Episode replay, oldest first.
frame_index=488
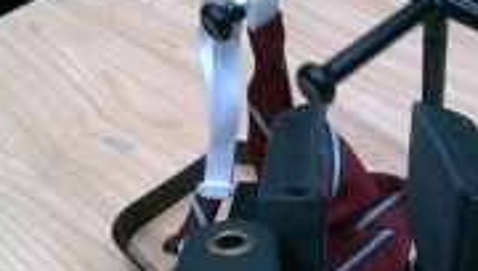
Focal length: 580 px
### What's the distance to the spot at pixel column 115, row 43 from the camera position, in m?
About 0.51 m.

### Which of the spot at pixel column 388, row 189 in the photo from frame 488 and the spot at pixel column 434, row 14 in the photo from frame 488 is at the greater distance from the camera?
The spot at pixel column 388, row 189 in the photo from frame 488.

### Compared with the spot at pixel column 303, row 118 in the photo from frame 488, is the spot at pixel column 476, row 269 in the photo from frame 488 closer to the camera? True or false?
True.

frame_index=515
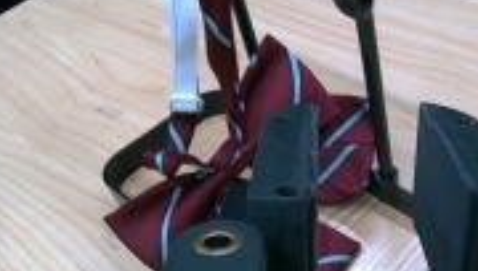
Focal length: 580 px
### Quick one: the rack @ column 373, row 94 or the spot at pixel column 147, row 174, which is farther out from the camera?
The spot at pixel column 147, row 174.

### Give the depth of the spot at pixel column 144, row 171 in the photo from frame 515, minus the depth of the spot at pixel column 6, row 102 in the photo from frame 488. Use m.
-0.10 m.

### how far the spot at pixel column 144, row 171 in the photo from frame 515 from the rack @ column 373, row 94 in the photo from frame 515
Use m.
About 0.17 m.

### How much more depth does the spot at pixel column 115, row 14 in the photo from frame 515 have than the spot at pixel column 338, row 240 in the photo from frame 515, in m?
About 0.26 m.

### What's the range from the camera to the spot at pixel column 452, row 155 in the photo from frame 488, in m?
About 0.08 m.

